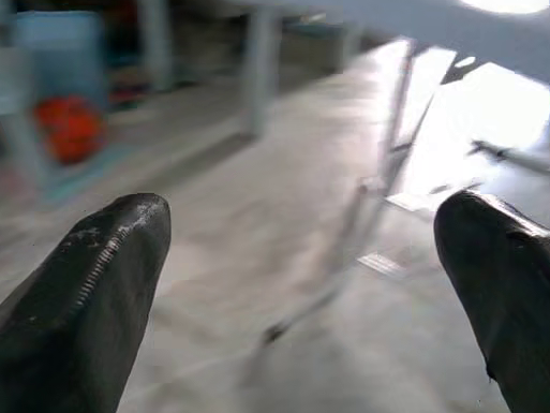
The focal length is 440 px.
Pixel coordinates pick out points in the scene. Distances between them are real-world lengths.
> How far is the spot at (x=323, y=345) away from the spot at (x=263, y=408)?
0.174 m
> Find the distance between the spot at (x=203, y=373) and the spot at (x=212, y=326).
0.098 m
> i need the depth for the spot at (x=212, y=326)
0.925 m
